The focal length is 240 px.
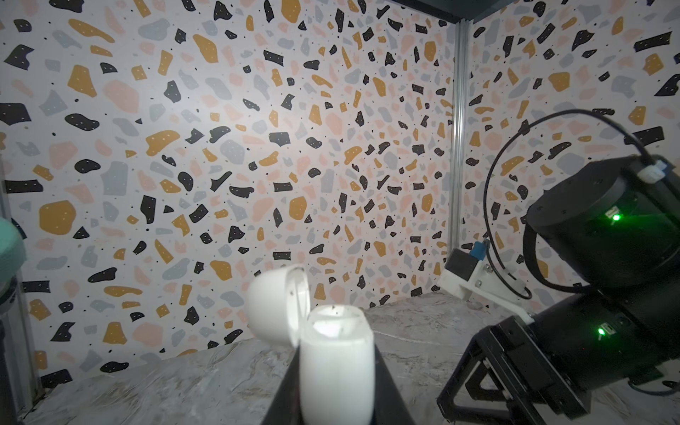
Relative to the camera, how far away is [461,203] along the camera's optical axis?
93.3 cm

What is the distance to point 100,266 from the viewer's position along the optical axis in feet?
1.709

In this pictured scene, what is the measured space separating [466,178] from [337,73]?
591 millimetres

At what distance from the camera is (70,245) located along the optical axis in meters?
0.496

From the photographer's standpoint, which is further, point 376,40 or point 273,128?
point 376,40

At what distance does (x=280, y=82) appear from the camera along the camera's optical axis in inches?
24.94

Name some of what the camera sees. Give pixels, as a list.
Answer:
- lid (273, 305)

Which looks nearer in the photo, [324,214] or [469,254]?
[469,254]

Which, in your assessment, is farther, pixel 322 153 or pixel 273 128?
pixel 322 153

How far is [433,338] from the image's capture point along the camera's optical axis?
2.096 ft

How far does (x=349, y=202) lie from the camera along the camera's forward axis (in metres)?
0.766

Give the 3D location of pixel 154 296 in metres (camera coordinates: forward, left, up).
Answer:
(0.571, 0.432, -0.161)

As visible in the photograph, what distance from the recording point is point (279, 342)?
0.075 metres

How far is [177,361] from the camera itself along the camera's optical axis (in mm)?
564

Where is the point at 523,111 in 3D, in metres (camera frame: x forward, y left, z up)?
(0.736, -0.582, 0.328)

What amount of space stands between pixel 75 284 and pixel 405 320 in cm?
81.2

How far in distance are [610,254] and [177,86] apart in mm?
730

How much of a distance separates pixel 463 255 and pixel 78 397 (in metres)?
0.733
